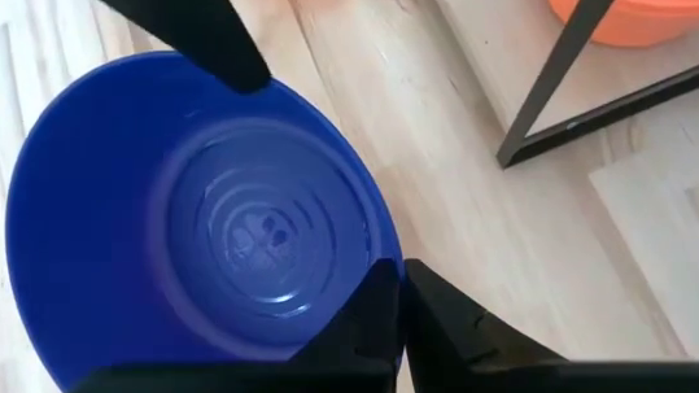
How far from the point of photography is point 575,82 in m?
0.24

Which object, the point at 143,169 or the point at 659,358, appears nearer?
the point at 143,169

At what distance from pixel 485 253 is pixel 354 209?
0.16m

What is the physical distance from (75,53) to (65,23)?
3.6cm

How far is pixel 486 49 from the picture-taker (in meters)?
0.26

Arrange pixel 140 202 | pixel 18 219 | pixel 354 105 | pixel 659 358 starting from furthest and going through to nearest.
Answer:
pixel 354 105 > pixel 659 358 > pixel 140 202 > pixel 18 219

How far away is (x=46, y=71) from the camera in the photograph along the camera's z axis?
14.99 inches

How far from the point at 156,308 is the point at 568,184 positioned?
0.25 m

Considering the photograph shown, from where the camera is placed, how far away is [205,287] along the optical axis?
0.530 feet

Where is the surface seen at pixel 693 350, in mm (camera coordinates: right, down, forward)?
(202, 90, 234)

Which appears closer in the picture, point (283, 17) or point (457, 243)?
point (457, 243)

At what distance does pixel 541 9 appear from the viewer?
0.26 meters

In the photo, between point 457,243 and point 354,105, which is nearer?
point 457,243

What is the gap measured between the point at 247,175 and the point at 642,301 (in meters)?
0.24

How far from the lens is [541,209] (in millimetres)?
271

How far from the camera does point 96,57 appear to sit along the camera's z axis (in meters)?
0.37

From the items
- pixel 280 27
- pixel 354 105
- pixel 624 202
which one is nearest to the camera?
pixel 624 202

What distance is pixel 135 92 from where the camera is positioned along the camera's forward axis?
132 mm

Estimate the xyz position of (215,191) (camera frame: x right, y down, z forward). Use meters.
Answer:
(-0.049, -0.002, 0.156)

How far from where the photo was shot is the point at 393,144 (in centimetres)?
30.1

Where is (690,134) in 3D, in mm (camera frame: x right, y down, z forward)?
(222, -41, 264)

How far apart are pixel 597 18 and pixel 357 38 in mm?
219

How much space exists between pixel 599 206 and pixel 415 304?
232 millimetres
